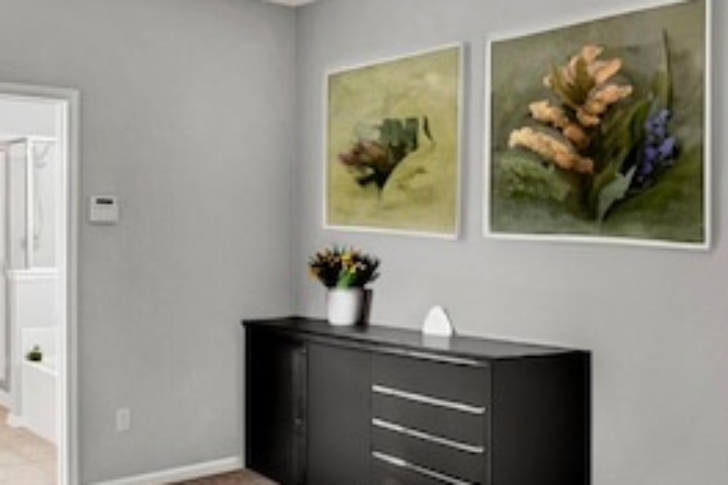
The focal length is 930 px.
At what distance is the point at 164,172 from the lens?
498cm

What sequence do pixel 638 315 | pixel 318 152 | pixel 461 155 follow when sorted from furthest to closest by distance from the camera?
pixel 318 152
pixel 461 155
pixel 638 315

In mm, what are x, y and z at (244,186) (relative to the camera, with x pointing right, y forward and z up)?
(-714, 5351, 331)

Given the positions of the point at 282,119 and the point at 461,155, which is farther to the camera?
the point at 282,119

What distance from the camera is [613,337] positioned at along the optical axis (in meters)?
4.01

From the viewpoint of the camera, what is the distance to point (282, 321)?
5307mm

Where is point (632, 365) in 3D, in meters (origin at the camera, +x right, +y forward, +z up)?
(1.06, 3.94, -0.49)

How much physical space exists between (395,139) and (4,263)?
3783mm

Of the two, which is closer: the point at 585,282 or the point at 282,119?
the point at 585,282

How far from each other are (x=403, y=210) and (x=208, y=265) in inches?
45.5

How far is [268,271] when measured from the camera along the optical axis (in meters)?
5.49

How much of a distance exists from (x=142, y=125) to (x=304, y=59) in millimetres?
1169

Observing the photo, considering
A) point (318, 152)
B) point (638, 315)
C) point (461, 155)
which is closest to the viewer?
point (638, 315)

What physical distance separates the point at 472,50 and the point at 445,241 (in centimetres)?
94

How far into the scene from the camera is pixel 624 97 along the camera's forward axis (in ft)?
13.0

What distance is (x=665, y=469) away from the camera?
382 centimetres

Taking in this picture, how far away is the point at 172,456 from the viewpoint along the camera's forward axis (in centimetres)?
503

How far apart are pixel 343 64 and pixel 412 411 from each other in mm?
2108

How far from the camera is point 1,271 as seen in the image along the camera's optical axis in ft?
23.4

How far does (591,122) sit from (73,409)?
9.32 ft

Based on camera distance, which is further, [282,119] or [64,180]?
[282,119]

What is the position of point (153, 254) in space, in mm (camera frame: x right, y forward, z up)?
(-1160, 4944, -67)

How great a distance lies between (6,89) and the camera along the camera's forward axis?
170 inches
